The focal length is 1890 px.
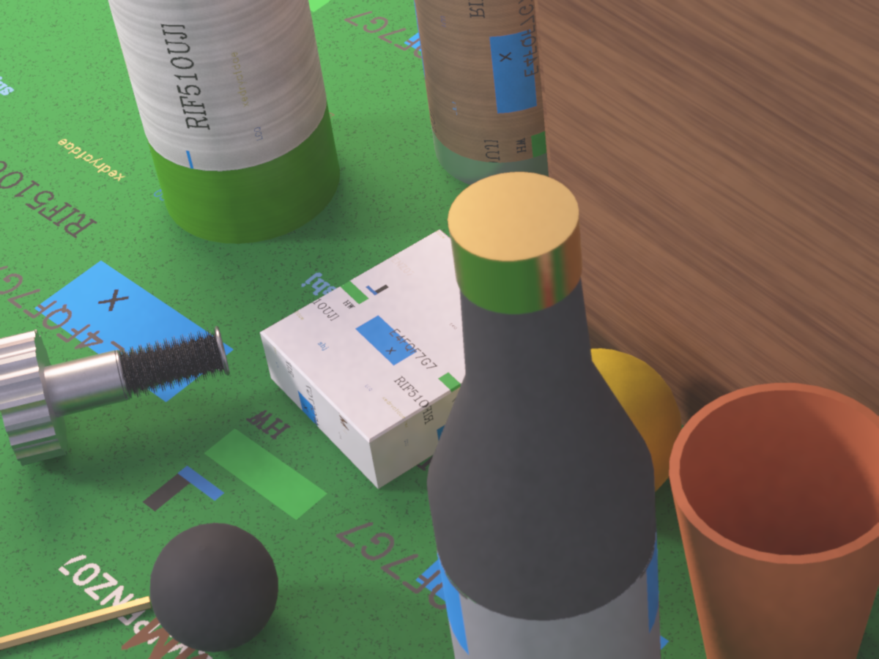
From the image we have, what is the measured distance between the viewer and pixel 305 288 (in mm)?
757

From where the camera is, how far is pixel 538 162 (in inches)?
30.66

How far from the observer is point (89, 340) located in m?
0.749

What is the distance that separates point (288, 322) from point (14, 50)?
269 millimetres

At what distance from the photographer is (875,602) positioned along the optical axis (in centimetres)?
62.4

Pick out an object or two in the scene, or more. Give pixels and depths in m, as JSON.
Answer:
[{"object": "bolt", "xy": [88, 384], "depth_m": 0.690}, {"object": "bottle", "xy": [538, 449], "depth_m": 0.461}]

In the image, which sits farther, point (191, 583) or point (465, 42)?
point (465, 42)

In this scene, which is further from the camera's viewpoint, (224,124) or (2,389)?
(224,124)

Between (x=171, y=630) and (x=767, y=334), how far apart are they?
8.54 inches

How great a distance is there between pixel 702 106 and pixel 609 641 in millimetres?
168

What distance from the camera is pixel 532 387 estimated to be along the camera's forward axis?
450 mm

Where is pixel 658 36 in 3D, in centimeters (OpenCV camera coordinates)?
(6.6, -8.8, 56.9)

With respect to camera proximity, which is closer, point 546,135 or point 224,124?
point 546,135

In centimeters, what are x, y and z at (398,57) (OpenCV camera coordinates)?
(-1.9, -12.4, 85.8)

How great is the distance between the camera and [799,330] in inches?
23.29

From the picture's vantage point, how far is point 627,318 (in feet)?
2.224

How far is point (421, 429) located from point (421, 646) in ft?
0.273

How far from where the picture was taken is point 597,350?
646 mm
